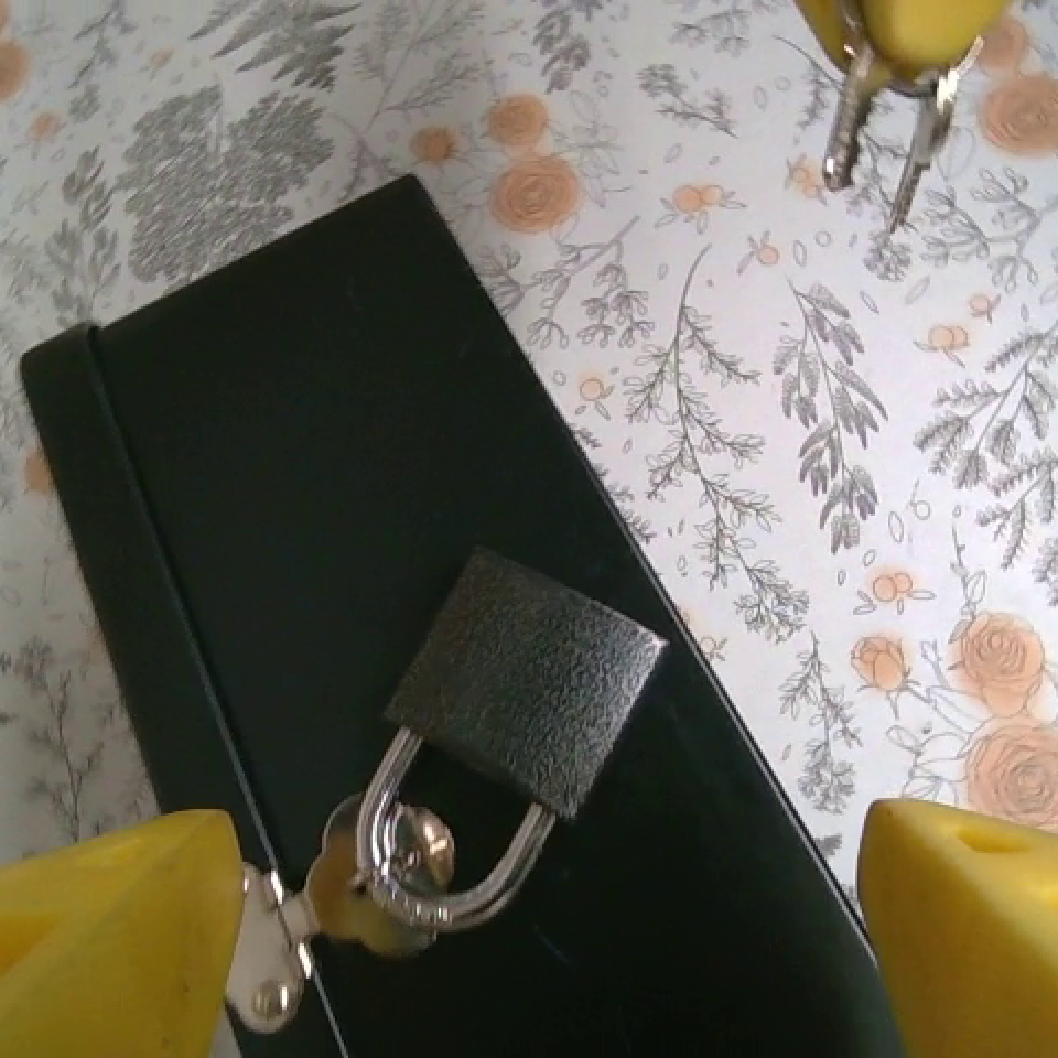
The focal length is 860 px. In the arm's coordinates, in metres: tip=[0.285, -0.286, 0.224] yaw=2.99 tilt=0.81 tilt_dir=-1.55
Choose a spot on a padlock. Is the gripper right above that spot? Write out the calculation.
Padlock: at (523, 704)
Spot straight below the gripper: (586, 841)
Gap right in the image: about -0.007 m
Gap up in the image: about 0.018 m
Image right, in the arm's axes = (cos(yaw), sin(yaw)) = (cos(2.99), sin(2.99)) = (-0.989, 0.151)
Image up, in the arm's axes = (-sin(yaw), cos(yaw)) = (-0.151, -0.989)
Move = gap right * image right + gap up * image up = -0.007 * (-0.989, 0.151) + 0.018 * (-0.151, -0.989) = (0.004, -0.019) m
New position = tip + move = (0.285, -0.286) + (0.004, -0.019) = (0.289, -0.305) m
Length of the move = sqrt(0.004^2 + (-0.019)^2) = 0.019 m
Lined up (within 0.02 m)? 0.019 < 0.02, so yes
